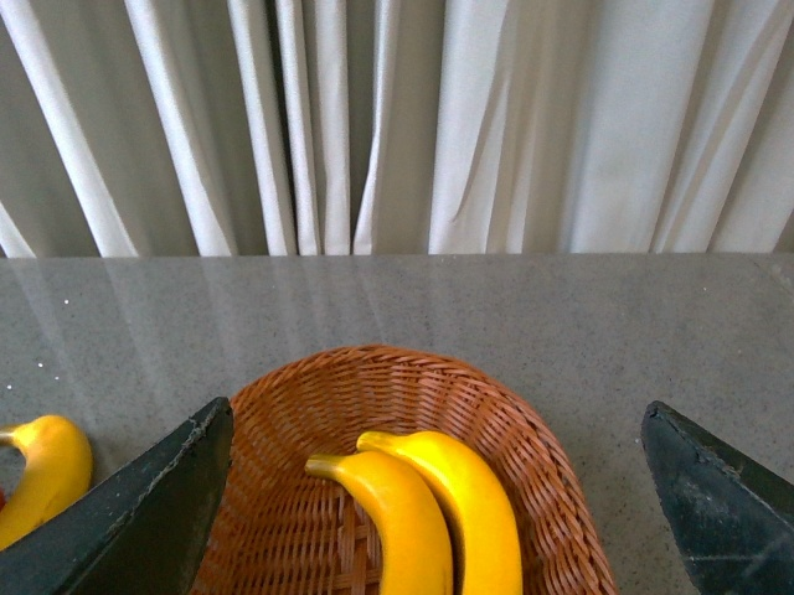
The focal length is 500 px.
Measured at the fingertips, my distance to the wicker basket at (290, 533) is 249 millimeters.
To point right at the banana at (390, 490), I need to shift 12 millimeters left and 166 millimeters down.
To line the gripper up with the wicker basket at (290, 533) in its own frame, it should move 74 millimeters left and 207 millimeters down.
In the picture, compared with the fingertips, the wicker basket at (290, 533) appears lower.
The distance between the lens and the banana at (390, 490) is 285 millimeters.
